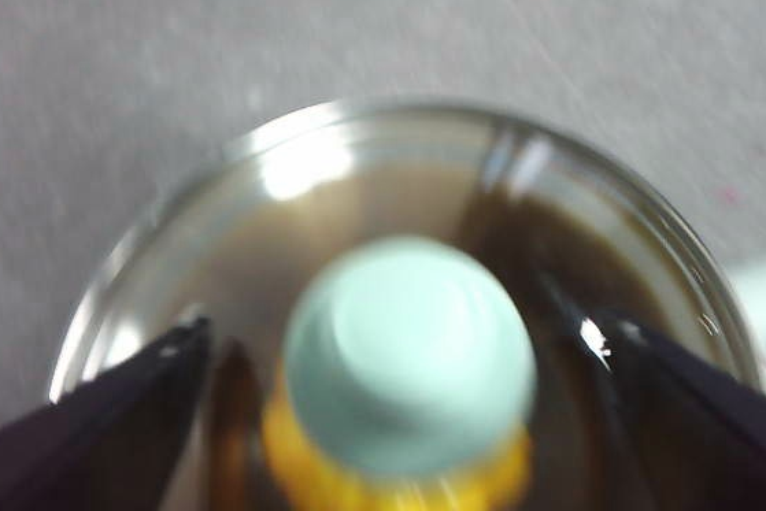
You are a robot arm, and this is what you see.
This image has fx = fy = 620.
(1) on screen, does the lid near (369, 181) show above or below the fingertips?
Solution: above
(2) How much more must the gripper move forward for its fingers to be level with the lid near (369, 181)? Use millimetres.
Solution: 67 mm
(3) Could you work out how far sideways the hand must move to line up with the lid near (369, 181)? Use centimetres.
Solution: left by 1.2 cm
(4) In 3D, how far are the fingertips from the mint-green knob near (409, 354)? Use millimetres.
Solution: 22 mm
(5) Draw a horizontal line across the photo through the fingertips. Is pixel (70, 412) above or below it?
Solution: below
